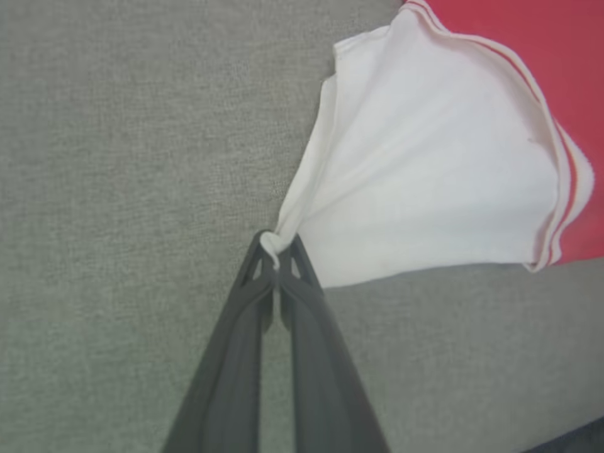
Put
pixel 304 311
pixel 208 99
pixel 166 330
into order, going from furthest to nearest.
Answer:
pixel 208 99
pixel 166 330
pixel 304 311

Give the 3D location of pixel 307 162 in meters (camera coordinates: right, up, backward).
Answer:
(0.003, 0.032, -0.150)

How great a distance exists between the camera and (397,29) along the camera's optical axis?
6.97 inches

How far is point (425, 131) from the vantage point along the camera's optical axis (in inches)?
6.41

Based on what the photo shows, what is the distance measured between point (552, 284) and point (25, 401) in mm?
251

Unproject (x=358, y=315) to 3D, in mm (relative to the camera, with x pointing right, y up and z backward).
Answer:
(26, -40, -143)

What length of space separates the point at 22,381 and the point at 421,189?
0.641ft

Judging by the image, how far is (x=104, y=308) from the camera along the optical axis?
0.415 feet

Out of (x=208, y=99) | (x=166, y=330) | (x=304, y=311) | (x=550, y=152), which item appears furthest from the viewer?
(x=550, y=152)

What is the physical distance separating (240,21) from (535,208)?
0.627 ft

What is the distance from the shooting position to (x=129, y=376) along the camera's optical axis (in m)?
0.124

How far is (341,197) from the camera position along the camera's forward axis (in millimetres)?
147

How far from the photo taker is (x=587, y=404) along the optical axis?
159mm

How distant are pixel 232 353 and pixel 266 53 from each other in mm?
157

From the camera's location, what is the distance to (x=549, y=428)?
0.153 m

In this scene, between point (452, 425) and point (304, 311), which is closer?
point (304, 311)

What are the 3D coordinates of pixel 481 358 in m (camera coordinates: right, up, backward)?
(0.086, -0.063, -0.151)

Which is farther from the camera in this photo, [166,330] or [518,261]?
[518,261]

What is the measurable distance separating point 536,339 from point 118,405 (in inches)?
7.73

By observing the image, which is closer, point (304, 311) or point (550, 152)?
point (304, 311)

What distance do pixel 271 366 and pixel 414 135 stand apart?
0.132 meters

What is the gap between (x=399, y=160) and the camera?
0.513ft

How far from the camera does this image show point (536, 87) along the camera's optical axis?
184 millimetres
